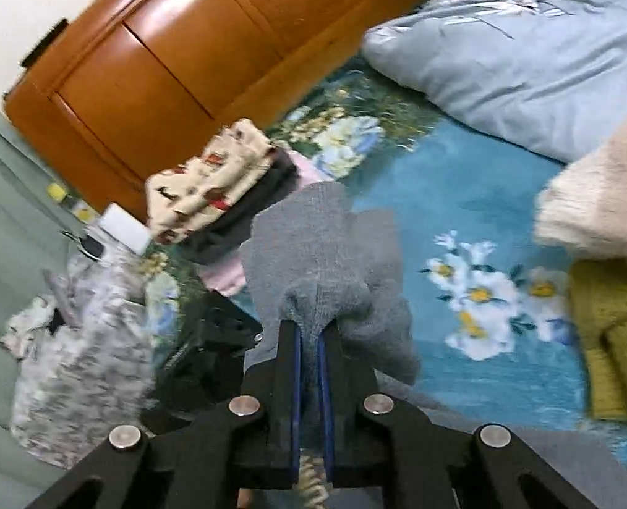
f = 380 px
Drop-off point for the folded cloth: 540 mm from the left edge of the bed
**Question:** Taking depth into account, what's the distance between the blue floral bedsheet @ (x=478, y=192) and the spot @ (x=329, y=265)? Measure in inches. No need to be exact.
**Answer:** 16 in

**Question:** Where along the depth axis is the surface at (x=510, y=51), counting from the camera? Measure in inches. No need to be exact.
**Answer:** 18 in

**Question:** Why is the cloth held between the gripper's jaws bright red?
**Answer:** The cloth between the jaws isn't bright red; it's grey.

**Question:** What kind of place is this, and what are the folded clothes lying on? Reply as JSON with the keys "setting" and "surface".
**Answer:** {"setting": "bedroom", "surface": "bed with a floral sheet"}

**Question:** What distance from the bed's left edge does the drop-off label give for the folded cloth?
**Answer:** The label gives 540 mm from the left edge of the bed.

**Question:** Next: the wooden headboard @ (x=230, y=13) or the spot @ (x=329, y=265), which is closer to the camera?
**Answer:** the spot @ (x=329, y=265)

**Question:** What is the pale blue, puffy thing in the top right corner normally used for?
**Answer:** Resting your head on

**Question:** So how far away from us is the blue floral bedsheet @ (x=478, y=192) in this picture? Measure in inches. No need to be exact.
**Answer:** 19 in

